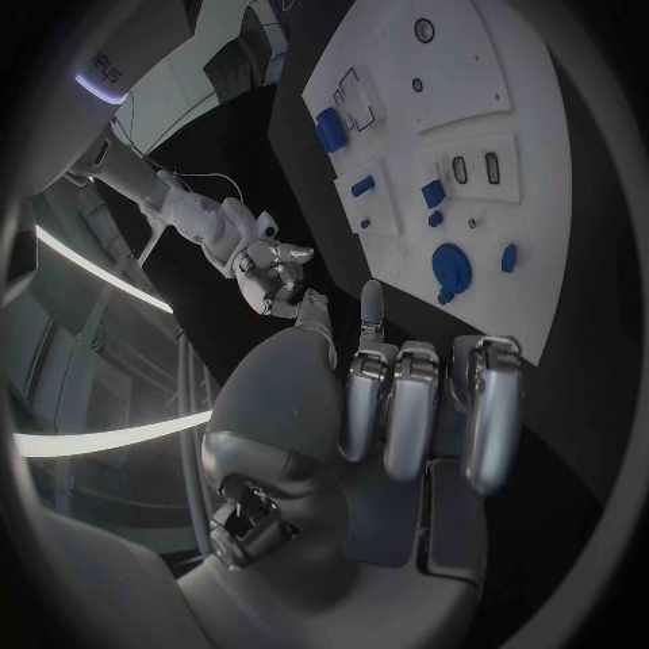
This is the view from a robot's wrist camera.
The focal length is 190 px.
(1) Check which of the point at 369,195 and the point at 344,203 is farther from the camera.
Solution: the point at 344,203
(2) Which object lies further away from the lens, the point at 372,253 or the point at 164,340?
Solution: the point at 164,340
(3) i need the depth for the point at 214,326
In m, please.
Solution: 1.323m
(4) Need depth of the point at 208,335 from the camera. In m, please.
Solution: 1.323m
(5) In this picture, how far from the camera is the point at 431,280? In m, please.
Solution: 0.259m
